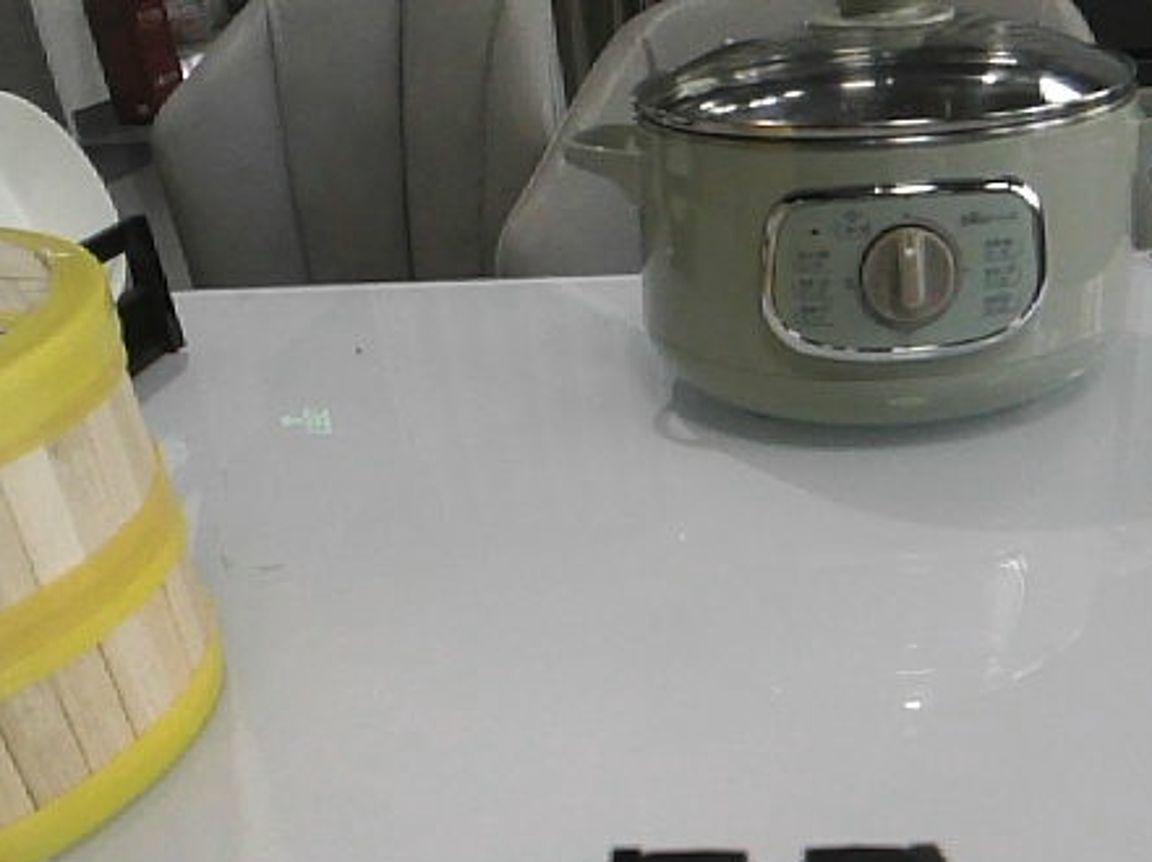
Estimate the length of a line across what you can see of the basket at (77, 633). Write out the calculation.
True size: about 18.1 cm
Opposite edges: (78, 249), (78, 839)
Apparent size = 839 - 249 = 590 px
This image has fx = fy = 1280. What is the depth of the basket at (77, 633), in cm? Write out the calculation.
Distance = focal length * true size / apparent size = 1280 * 18.1 / 590 = 39.3 cm
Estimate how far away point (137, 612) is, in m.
0.398
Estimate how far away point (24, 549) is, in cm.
35.5
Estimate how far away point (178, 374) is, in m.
0.734
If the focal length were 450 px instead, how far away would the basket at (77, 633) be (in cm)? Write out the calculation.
Distance = focal length * true size / apparent size = 450 * 18.1 / 590 = 13.8 cm
